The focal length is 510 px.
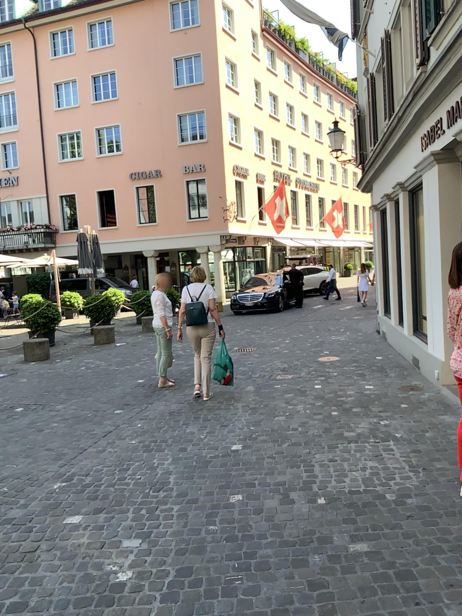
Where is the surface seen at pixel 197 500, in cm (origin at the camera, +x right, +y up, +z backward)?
(-24, -133, -352)

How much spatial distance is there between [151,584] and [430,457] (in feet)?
7.71

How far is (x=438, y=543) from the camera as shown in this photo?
274 centimetres

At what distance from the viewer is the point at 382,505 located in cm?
322

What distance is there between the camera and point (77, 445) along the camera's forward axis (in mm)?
4875

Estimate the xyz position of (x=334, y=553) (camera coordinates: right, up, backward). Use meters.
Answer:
(0.54, -1.31, -2.73)

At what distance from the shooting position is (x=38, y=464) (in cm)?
443

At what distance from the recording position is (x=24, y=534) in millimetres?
3217

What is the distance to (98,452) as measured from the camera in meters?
4.64

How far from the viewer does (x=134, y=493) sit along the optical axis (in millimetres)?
3725

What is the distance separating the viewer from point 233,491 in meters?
3.62

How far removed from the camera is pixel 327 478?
3.68 meters

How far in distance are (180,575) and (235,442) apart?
197 centimetres

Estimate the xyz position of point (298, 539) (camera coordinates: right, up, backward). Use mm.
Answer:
(376, -1316, -2906)
